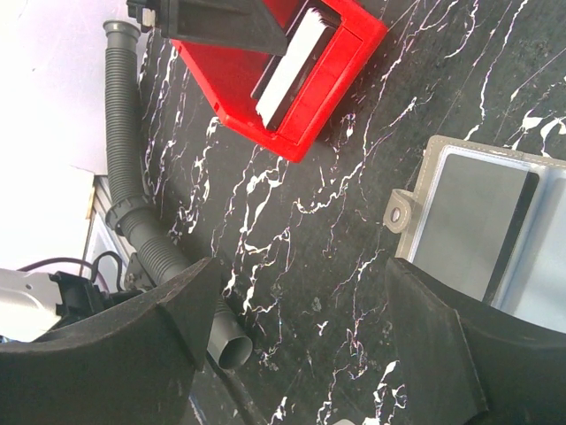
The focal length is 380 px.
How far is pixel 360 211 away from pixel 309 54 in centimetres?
12.0

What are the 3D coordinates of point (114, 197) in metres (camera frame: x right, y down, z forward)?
(-0.234, -0.020, 0.548)

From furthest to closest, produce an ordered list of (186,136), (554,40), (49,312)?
(186,136)
(49,312)
(554,40)

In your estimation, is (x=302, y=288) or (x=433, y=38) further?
(x=302, y=288)

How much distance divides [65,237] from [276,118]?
659mm

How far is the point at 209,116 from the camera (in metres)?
0.47

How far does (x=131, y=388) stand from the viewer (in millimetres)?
75

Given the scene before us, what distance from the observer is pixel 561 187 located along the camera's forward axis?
0.19 m

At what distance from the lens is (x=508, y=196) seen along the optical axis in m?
0.20

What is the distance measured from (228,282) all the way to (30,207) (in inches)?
19.44

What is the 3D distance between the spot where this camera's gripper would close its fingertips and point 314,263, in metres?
0.19

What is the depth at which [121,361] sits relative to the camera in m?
0.07

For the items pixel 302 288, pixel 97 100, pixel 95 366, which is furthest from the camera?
pixel 97 100

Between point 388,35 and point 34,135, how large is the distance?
1.998ft

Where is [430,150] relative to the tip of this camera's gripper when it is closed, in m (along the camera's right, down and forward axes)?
(0.089, -0.061, 0.097)

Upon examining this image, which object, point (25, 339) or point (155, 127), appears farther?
point (155, 127)

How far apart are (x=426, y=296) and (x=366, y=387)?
224 millimetres

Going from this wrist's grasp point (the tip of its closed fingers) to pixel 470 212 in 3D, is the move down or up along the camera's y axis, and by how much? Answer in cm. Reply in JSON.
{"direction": "up", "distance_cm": 2.1}

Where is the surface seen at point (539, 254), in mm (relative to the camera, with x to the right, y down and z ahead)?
(136, 22, 193)

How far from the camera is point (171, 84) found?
54.0 centimetres

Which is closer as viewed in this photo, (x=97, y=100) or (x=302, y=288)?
(x=302, y=288)

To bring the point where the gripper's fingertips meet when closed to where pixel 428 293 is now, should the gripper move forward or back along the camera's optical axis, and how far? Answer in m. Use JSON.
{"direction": "back", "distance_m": 0.051}

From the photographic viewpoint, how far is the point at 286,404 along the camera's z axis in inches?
13.96

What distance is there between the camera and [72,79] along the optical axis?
633 mm

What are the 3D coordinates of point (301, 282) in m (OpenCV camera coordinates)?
(0.017, 0.063, 0.344)

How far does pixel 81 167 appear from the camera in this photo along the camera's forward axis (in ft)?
2.36

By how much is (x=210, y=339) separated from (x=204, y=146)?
22.6 centimetres
